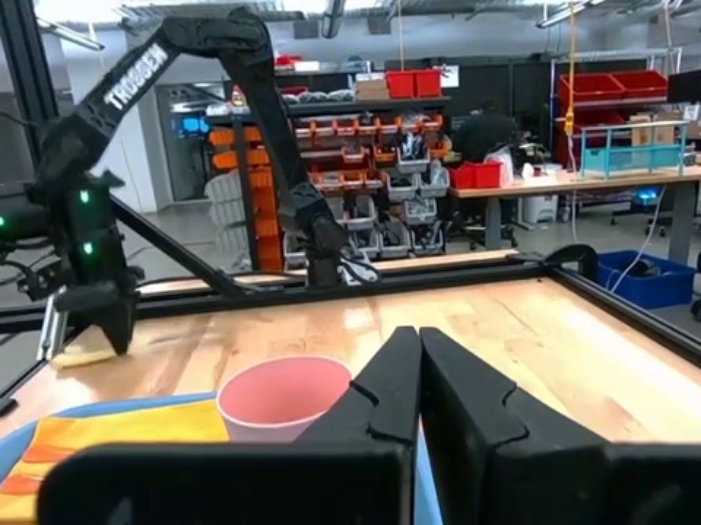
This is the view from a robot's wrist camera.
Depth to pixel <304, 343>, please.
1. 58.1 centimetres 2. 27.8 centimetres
1

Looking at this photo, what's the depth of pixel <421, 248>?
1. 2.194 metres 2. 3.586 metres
1

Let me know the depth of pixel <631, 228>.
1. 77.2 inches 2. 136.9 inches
2

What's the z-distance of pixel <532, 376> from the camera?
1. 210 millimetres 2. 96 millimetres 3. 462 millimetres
3

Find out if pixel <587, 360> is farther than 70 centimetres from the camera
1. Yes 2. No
2

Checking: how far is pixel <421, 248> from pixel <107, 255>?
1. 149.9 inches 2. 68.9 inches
2

